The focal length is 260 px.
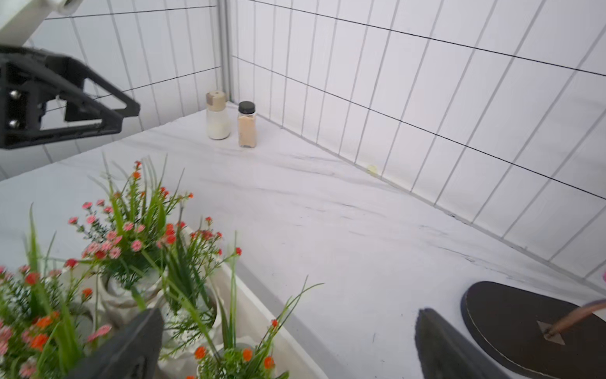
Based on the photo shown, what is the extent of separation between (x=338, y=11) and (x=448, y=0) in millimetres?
222

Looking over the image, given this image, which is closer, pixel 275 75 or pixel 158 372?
pixel 158 372

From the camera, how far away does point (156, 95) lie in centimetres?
74.1

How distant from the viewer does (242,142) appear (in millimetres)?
676

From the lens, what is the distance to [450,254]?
500 millimetres

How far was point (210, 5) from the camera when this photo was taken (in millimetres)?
745

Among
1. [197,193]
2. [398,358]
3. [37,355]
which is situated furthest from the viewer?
[197,193]

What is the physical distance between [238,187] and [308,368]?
0.371 metres

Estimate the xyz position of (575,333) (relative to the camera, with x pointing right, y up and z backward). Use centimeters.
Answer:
(37.6, -18.5, -39.6)

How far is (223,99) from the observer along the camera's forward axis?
654mm

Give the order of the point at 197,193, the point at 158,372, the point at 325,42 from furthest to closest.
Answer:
the point at 325,42 > the point at 197,193 > the point at 158,372

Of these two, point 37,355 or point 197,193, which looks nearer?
point 37,355

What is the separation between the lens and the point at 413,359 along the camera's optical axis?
1.200 feet

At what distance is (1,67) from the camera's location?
179mm

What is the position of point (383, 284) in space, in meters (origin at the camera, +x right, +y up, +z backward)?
(0.128, -0.142, -0.442)

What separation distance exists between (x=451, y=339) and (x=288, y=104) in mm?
756

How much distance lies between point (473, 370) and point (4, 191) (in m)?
0.772

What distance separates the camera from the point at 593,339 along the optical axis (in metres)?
0.392

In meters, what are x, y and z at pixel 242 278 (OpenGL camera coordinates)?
(-0.098, -0.131, -0.418)

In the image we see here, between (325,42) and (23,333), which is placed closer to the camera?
(23,333)

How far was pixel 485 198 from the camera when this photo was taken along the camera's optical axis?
0.556m

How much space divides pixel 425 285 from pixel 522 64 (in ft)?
1.208

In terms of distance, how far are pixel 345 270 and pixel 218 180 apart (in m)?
0.328
